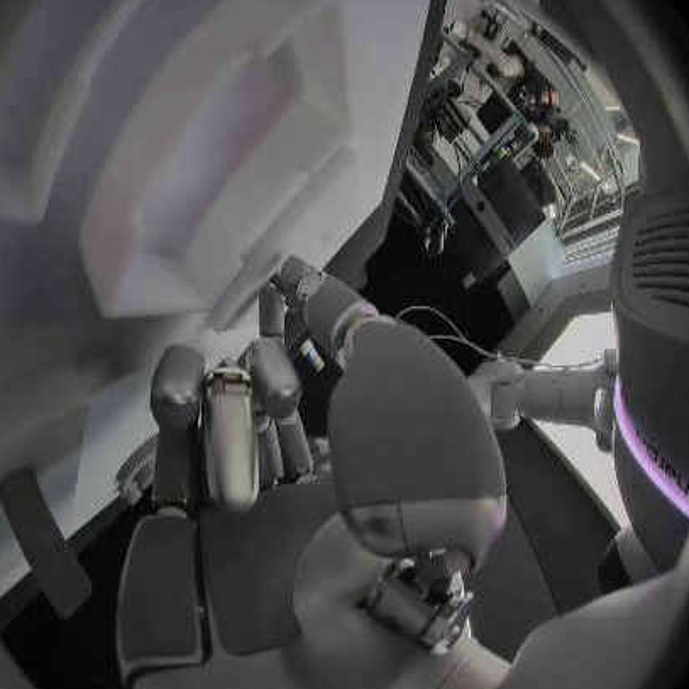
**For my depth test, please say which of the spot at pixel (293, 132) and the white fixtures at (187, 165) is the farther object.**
When the spot at pixel (293, 132) and the white fixtures at (187, 165) are compared by camera distance, the farther is the spot at pixel (293, 132).

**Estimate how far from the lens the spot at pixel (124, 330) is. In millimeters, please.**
From the lens, the spot at pixel (124, 330) is about 57 millimeters away.

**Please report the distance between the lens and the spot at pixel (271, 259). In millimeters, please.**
The z-distance from the camera to the spot at pixel (271, 259) is 118 millimeters.

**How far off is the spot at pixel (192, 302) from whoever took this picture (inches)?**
In this image, the depth of the spot at pixel (192, 302) is roughly 3.3 inches.

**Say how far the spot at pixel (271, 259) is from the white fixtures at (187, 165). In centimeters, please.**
Going straight from the spot at pixel (271, 259) to the white fixtures at (187, 165) covers 7.7 centimeters.

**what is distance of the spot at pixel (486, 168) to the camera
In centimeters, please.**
From where the picture was taken, the spot at pixel (486, 168) is about 92.2 centimeters away.

